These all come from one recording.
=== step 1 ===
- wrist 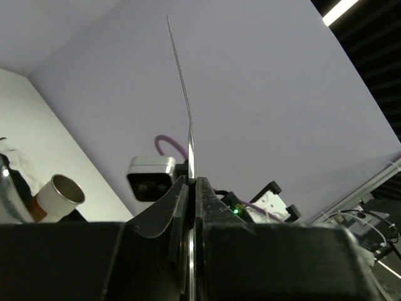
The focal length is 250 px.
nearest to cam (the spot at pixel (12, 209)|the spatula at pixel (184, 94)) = The spot at pixel (12, 209)
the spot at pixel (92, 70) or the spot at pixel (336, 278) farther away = The spot at pixel (92, 70)
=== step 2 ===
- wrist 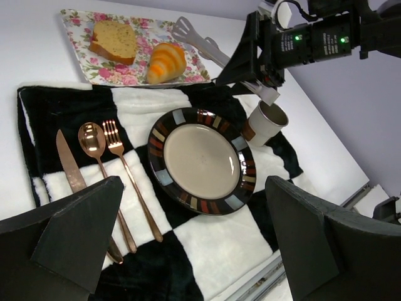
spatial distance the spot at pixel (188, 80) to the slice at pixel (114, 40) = 17.8 cm
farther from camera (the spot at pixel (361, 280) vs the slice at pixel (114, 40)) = The slice at pixel (114, 40)
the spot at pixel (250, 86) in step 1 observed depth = 85.2 cm
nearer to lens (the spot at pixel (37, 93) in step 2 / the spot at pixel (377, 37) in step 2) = The spot at pixel (377, 37) in step 2
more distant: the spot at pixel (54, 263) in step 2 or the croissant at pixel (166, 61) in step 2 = The croissant at pixel (166, 61) in step 2
